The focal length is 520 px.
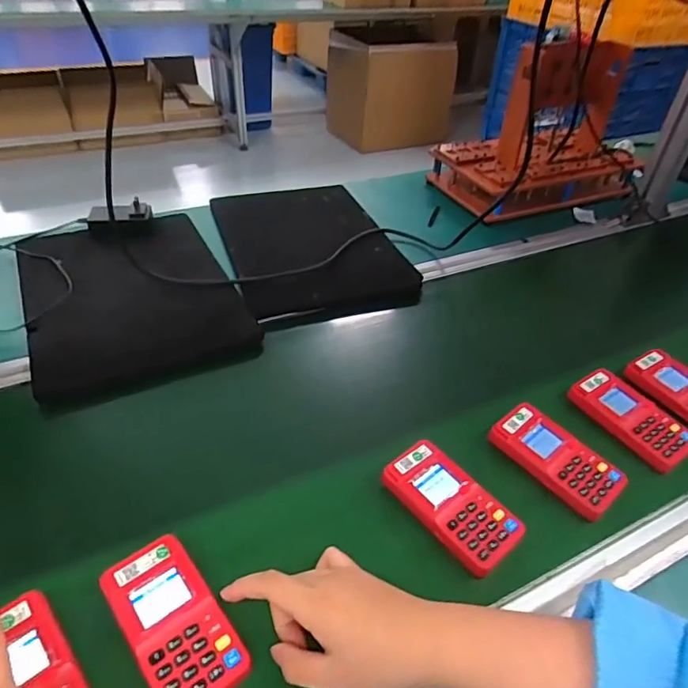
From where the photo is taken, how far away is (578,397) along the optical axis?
1.883 feet

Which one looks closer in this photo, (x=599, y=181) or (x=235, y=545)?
(x=235, y=545)

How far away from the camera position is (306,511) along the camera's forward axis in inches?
17.40

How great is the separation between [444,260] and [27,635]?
2.162ft

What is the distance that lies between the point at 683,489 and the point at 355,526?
347mm

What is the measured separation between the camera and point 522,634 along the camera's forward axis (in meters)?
0.351

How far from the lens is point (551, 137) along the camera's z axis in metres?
1.020

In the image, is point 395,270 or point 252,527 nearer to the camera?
point 252,527

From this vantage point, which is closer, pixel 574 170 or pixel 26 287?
pixel 26 287

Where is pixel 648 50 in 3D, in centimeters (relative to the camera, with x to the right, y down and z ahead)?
(127.1, -122.5, 217.4)

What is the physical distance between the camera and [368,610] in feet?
1.160

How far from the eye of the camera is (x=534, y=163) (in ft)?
3.007

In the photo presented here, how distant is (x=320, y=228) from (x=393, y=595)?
2.013 feet

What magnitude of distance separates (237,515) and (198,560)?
0.046 metres

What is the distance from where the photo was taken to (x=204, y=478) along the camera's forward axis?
472 mm

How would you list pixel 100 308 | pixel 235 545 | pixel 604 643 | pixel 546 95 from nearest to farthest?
pixel 604 643
pixel 235 545
pixel 100 308
pixel 546 95

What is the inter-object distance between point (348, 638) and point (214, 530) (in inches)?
6.02

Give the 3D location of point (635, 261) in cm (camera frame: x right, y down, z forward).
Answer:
(55.4, -15.7, 99.2)

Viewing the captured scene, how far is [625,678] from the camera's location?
0.310 meters

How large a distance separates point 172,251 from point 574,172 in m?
0.707

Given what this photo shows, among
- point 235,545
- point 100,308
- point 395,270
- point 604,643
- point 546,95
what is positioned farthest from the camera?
point 546,95

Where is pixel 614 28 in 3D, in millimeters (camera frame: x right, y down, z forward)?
(1007, -1174, 1938)

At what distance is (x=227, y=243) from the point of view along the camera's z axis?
0.794 m
